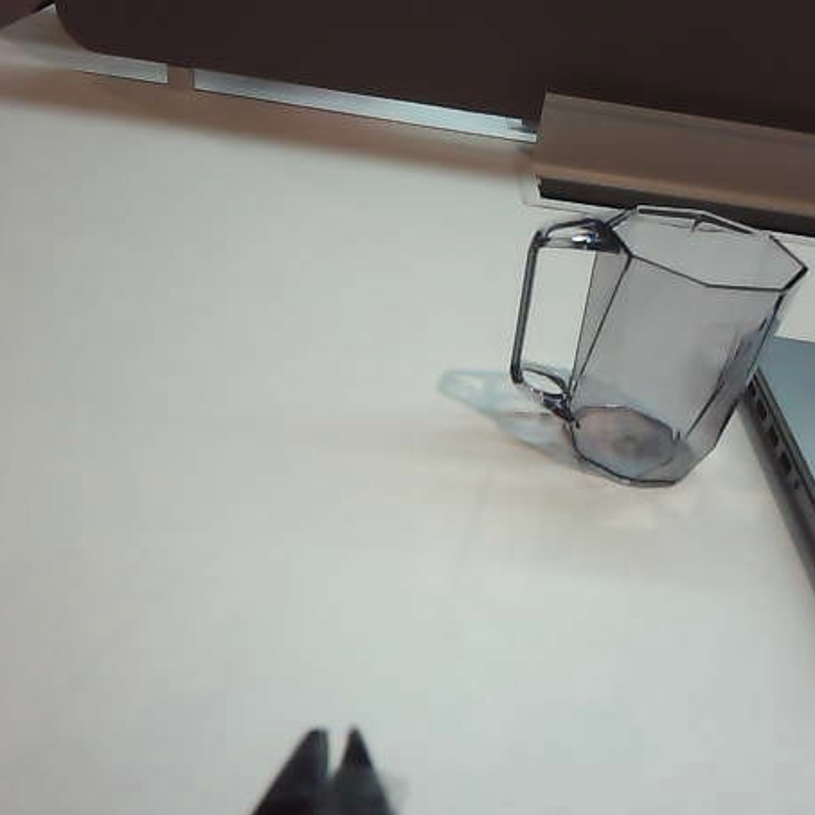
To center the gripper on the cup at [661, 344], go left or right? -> Right.
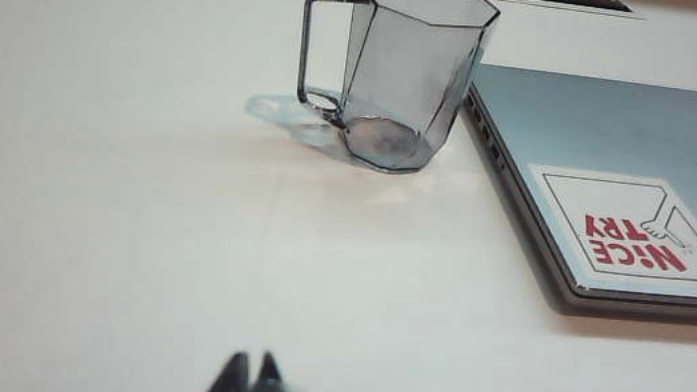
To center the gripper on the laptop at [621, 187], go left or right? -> Right.
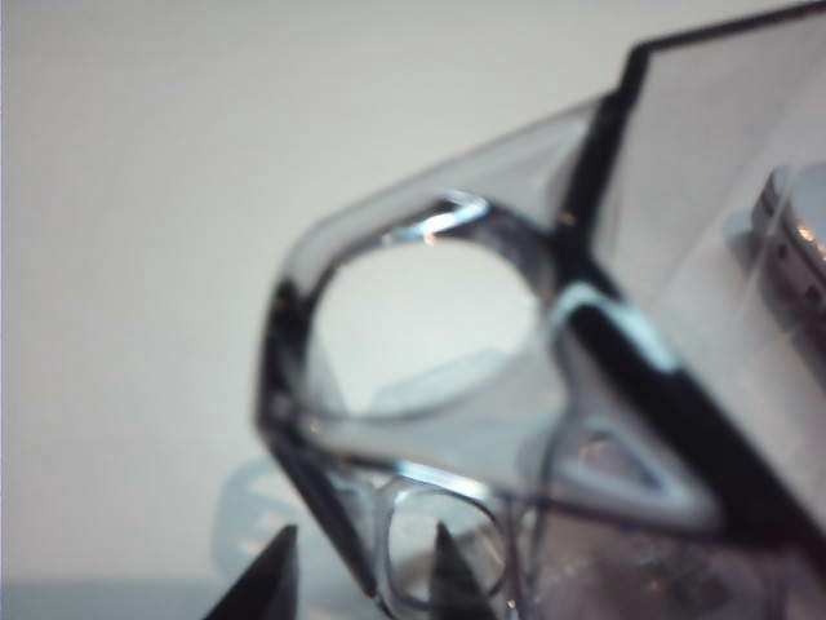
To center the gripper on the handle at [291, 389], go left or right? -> Left.
